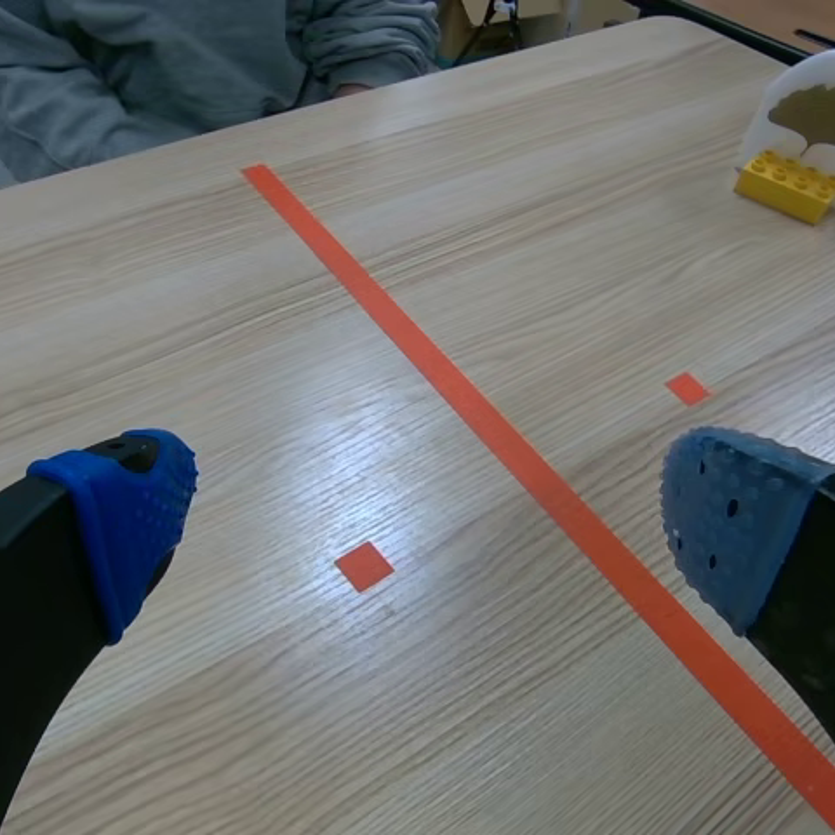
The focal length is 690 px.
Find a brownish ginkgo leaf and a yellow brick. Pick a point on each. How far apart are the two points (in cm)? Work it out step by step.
Brownish ginkgo leaf: at (828, 115), depth ≈ 47.9 cm
Yellow brick: at (792, 183), depth ≈ 49.5 cm
Offset in the image plane ≈ 4.5 cm
Depth offset = 49.5 - 47.9 = 1.6 cm
Total distance = sqrt(offset in the image plane^2 + depth offset^2) = sqrt(4.5^2 + 1.6^2) = 4.8 cm
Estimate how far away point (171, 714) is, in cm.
27.1
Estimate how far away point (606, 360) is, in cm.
40.1
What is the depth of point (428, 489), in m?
0.340
